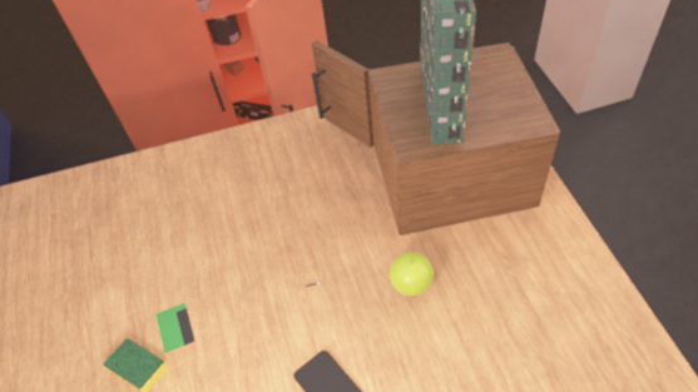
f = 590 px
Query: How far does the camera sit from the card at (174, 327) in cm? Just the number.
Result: 111.1
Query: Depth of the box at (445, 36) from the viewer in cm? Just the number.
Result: 85.2
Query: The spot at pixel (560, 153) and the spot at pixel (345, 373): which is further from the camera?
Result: spot at pixel (560, 153)
